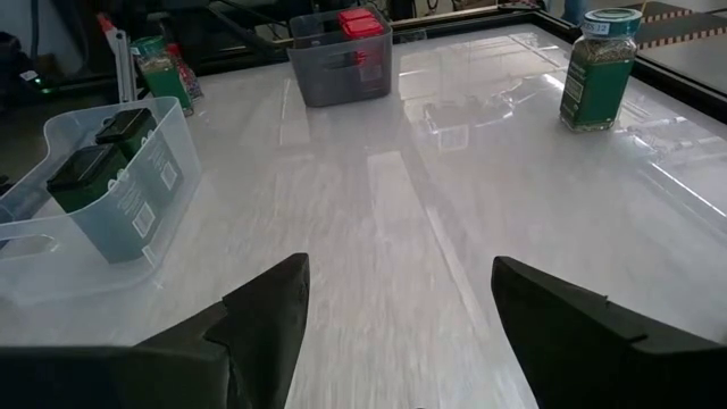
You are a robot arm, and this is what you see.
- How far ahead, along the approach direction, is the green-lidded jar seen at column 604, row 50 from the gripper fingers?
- 10.9 in.
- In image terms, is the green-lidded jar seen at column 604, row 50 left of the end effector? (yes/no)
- No.
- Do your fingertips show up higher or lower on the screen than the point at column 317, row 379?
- Higher.
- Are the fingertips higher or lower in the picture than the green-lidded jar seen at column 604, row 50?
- Lower.
